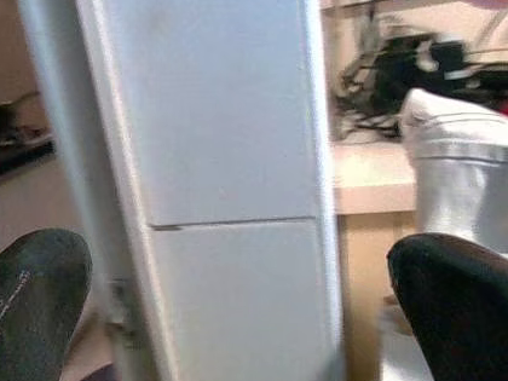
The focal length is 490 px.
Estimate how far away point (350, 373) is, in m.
0.368
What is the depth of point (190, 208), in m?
0.330
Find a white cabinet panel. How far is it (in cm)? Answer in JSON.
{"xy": [201, 97], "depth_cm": 30.4}
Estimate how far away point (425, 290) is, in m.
0.089
